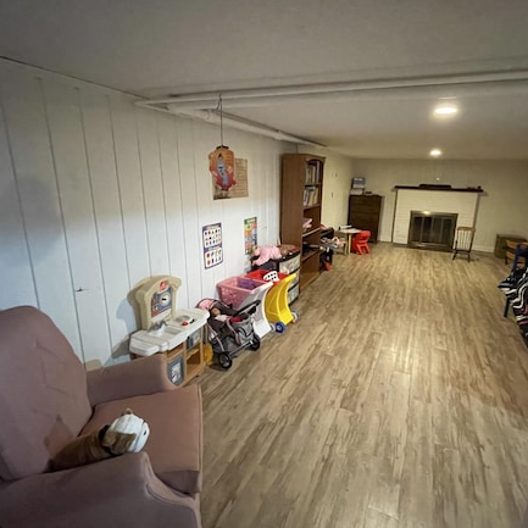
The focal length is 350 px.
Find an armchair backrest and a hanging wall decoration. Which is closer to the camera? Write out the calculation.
Armchair backrest: at (14, 392), depth: about 142.0 cm
Hanging wall decoration: at (222, 161), depth: about 227.7 cm
Comparison: 142.0 < 227.7
Answer: armchair backrest
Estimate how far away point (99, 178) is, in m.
2.114
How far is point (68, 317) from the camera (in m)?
2.048
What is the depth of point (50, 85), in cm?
185.1
